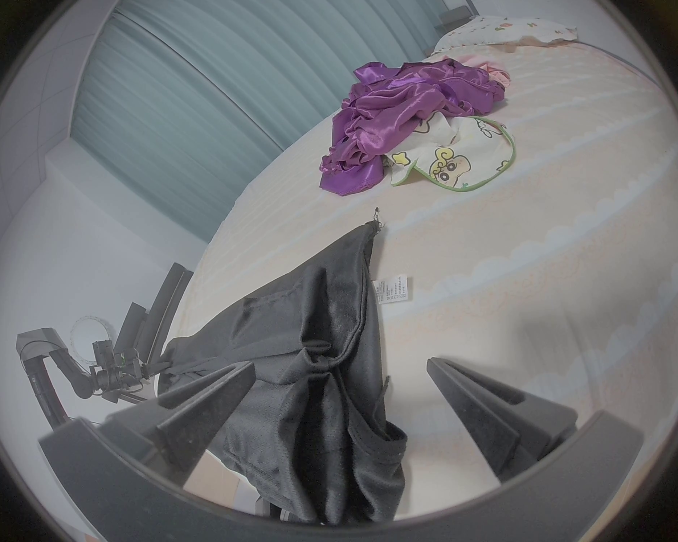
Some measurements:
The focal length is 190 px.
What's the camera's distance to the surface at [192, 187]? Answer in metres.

1.512 m

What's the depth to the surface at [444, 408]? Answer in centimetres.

7.9 cm

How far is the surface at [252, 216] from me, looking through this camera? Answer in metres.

0.553 m

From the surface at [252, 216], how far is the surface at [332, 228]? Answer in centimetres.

43.3 cm

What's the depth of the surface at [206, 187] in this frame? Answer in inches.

60.8 in

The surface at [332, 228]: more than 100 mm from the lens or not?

yes

